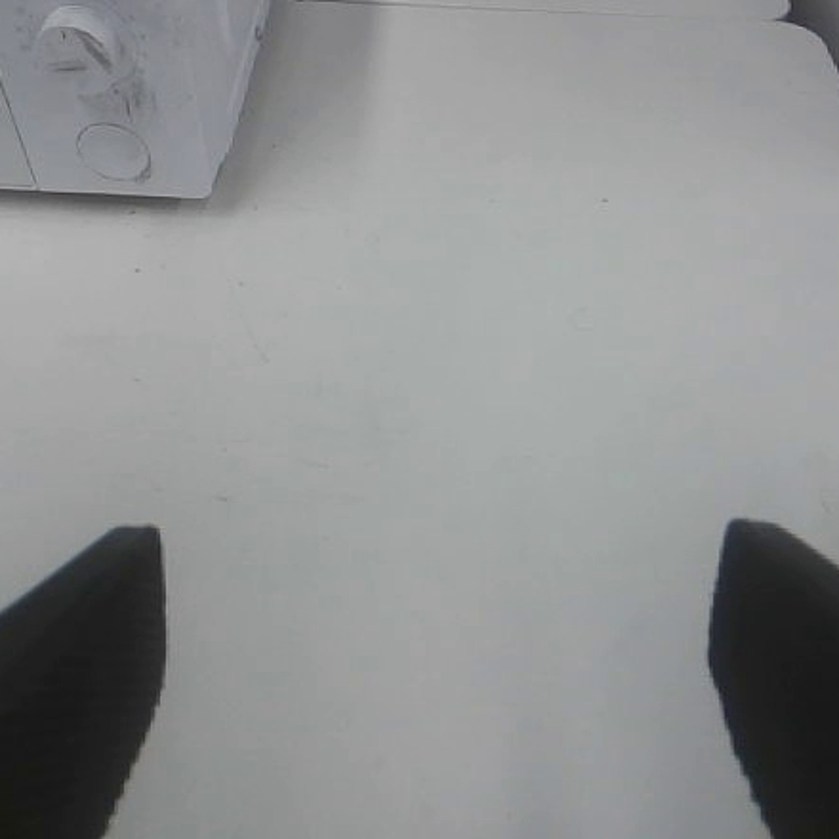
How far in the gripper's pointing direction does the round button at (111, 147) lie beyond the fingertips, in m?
0.402 meters.
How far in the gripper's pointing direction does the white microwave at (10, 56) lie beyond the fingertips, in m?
0.379 meters.
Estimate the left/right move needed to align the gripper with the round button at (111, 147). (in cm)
16.1 centimeters to the left.
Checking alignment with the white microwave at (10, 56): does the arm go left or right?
Left.
